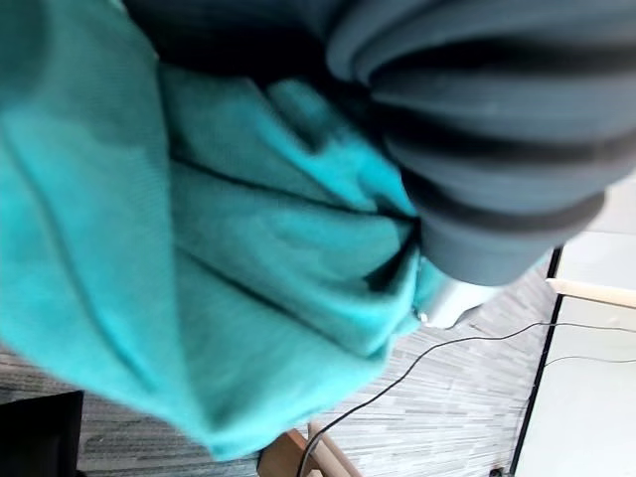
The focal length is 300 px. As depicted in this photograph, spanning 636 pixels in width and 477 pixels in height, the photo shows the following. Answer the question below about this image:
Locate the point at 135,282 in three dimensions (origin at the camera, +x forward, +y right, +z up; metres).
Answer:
(0.082, -0.053, -0.010)

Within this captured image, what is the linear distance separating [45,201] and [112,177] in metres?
0.016

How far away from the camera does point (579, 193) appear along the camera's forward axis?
0.207 feet

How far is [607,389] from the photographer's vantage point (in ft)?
4.739

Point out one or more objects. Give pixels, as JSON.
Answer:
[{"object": "teal cloth", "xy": [200, 248]}]

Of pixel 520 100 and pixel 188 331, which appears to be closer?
pixel 520 100

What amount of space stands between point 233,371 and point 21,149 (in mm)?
73

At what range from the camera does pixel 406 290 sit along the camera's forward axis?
8.9 centimetres

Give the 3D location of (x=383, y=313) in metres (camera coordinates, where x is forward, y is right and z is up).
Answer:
(0.088, 0.017, -0.019)

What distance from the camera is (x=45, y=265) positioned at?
73 mm

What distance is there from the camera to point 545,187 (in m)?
0.057

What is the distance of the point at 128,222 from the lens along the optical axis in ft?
0.273

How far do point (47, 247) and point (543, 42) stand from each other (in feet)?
0.360

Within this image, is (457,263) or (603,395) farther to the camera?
(603,395)

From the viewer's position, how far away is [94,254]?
77 mm

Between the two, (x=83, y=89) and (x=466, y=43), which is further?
(x=83, y=89)

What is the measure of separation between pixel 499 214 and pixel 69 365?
117 mm

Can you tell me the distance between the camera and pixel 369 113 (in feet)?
0.243
